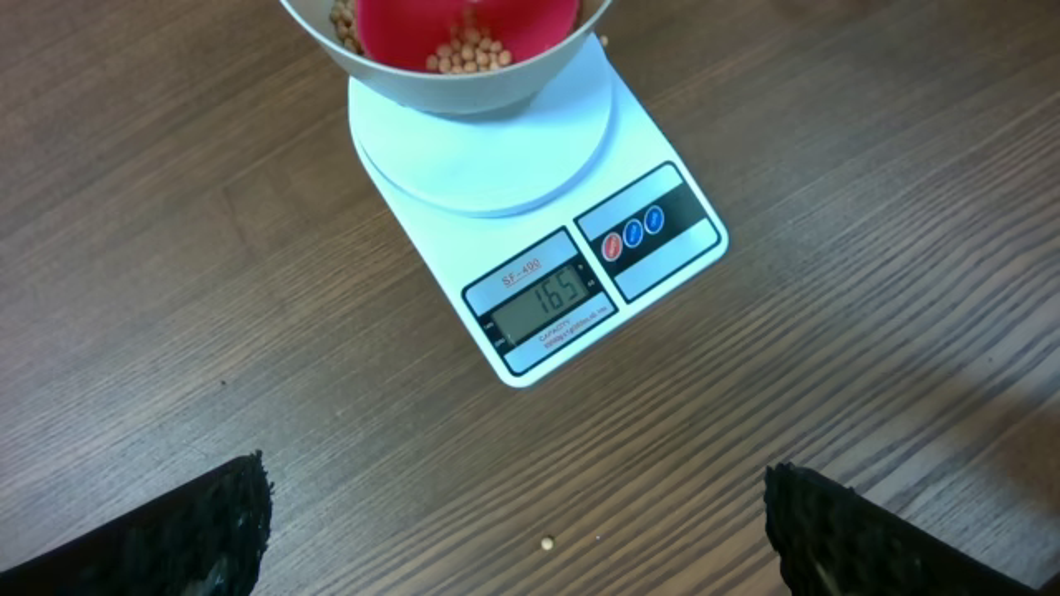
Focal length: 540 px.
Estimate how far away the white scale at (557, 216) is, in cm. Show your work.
True span ≈ 15.0 cm
Opposite edges: (415, 248), (638, 105)
Span in pixels = √((638 − 415)² + (248 − 105)²) = 265 px
Depth = focal length × true span ÷ span in pixels = 540 × 15.0 ÷ 265 = 30.6 cm
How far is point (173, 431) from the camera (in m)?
0.286
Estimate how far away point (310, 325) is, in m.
0.300
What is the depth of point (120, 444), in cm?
28.4
